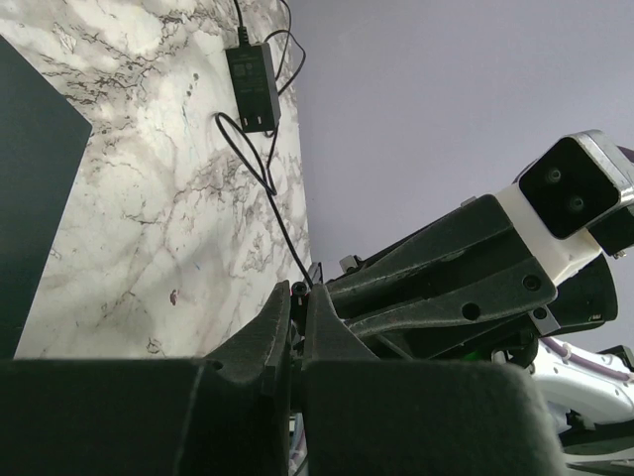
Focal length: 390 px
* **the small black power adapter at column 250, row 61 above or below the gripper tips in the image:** Above.
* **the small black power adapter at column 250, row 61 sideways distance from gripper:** Left: 5.4 centimeters.
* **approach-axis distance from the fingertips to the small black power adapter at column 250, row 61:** 25.4 centimeters.
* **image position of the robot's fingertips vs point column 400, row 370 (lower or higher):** Higher.
